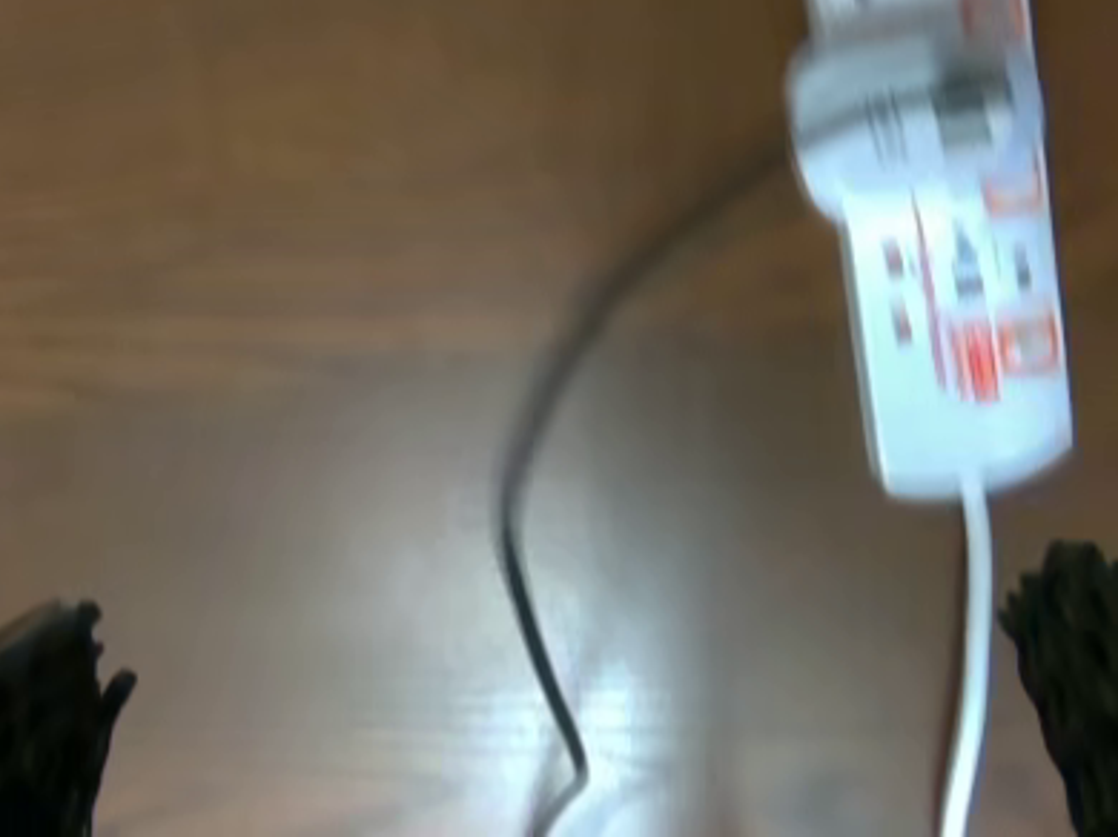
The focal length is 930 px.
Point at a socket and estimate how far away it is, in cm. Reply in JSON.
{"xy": [930, 179], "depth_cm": 26.9}
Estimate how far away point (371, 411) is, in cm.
37.1
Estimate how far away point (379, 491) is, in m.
0.375
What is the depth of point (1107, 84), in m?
0.313
